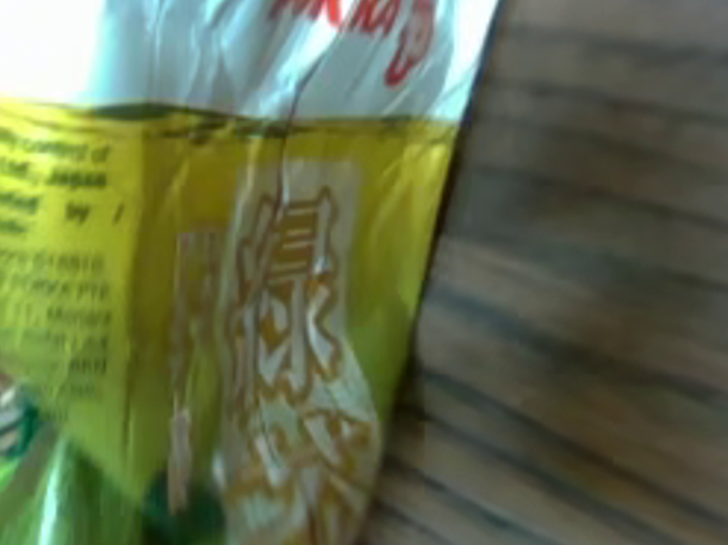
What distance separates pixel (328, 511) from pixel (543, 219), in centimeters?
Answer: It's about 4.3 centimeters.
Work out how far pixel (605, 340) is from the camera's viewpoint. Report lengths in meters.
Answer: Roughly 0.115 meters.
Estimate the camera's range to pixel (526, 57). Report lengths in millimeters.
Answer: That's 119 millimeters.
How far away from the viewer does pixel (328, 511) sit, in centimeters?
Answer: Estimated at 10.3 centimeters.
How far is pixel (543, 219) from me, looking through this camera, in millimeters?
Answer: About 118 millimeters.
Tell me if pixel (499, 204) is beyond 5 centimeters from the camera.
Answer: Yep
